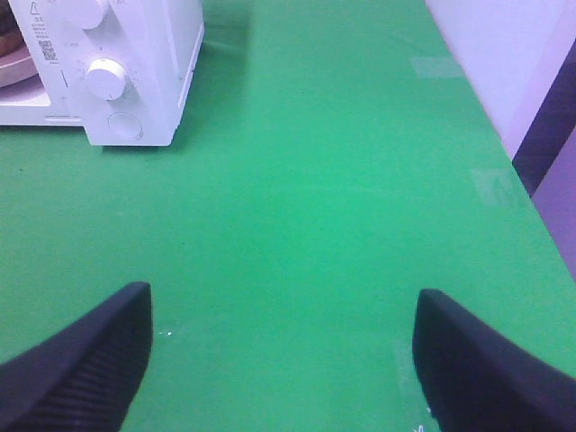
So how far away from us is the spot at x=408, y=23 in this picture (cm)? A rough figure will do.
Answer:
74 cm
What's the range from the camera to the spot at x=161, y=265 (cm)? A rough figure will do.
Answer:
42 cm
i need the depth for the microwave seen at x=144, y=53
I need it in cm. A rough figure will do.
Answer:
43 cm
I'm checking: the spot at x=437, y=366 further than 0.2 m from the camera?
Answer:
no
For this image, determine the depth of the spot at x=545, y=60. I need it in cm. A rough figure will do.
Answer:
49 cm
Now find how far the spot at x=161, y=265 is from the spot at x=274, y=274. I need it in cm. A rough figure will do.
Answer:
11 cm
